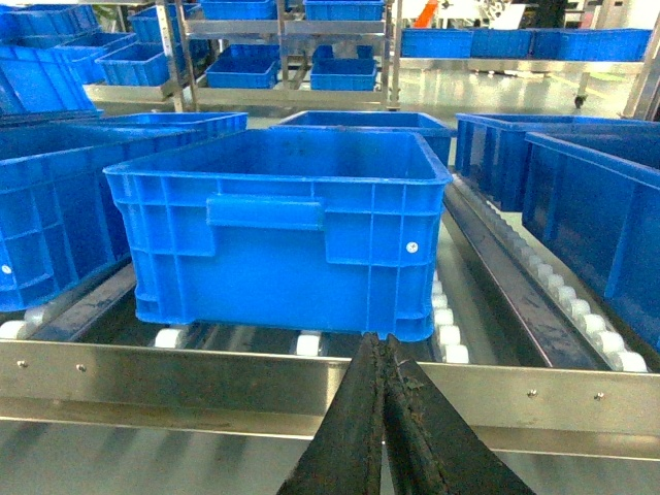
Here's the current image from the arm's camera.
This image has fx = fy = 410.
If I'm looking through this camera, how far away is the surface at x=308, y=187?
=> 35.9cm
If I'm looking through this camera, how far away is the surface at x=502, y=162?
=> 86.0cm
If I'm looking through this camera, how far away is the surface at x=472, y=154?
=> 102.0cm
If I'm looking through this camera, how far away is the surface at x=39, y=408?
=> 40.1cm
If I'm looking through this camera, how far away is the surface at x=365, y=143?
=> 75.7cm
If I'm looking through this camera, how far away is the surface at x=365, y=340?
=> 9.9cm
